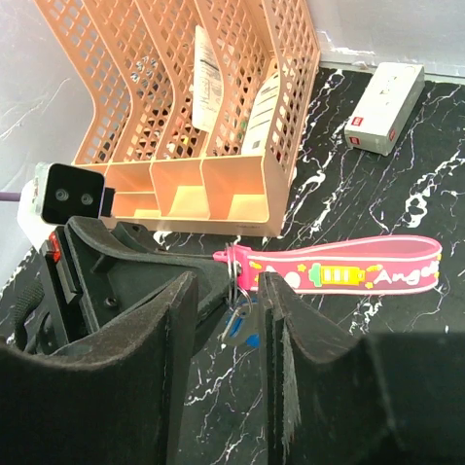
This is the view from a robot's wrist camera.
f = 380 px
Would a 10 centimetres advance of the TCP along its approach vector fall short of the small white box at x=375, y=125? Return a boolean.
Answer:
True
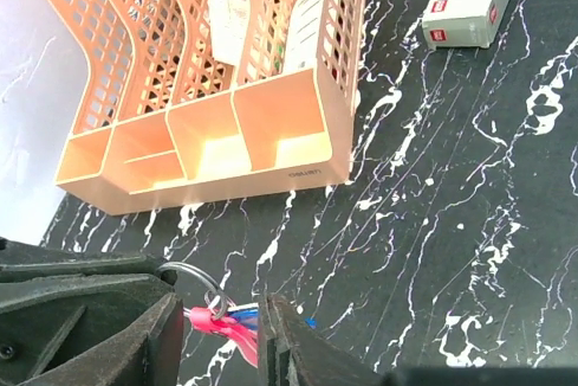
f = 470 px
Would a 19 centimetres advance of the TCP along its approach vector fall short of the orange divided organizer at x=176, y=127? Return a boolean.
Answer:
True
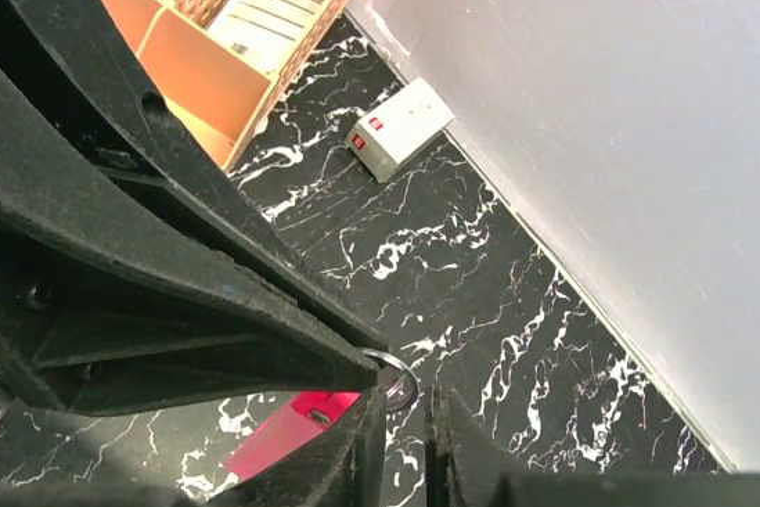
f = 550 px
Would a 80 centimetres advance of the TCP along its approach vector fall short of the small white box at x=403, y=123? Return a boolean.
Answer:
False
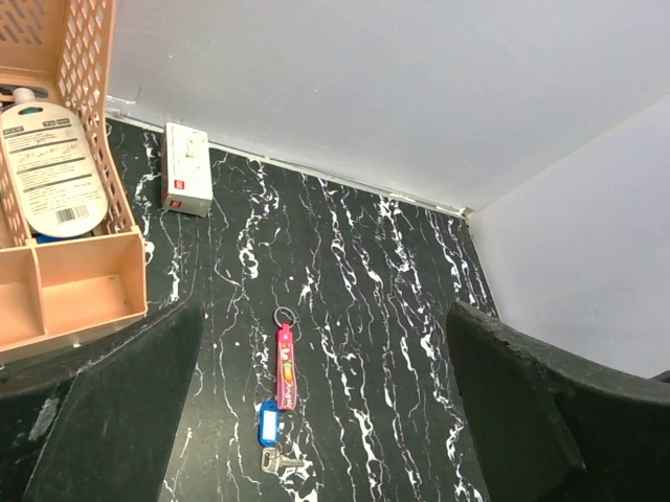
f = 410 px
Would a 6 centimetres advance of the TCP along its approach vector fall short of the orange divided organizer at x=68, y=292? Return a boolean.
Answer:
True
